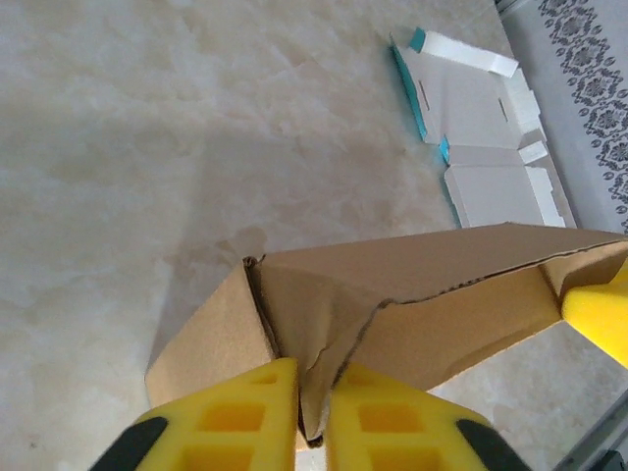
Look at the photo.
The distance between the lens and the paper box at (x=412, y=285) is 3.5 inches.
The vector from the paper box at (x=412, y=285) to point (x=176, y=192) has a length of 8.0 inches.
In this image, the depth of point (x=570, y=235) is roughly 6.2 inches.
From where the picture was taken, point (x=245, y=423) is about 2.8 inches away.
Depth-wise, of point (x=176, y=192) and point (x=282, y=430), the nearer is point (x=282, y=430).
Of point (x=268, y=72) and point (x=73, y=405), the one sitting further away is point (x=268, y=72).
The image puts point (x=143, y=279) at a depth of 9.0 inches.
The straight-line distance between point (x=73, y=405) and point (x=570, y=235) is 9.6 inches.
